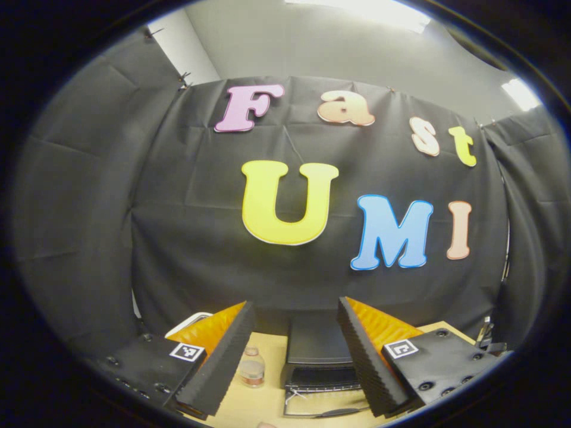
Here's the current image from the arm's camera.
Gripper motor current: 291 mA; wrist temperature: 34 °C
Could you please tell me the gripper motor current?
291 mA
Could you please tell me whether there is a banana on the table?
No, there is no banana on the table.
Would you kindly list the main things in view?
Colorful letters, black cloth backdrop, gripper fingers, table, clear container, black object, ceiling lights
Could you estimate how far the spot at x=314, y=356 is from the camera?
Relative to the camera, the spot at x=314, y=356 sits at a depth of 31.8 cm.
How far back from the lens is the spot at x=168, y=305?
The spot at x=168, y=305 is at a depth of 63.1 cm.
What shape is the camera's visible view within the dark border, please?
It is a rounded, oval shape.
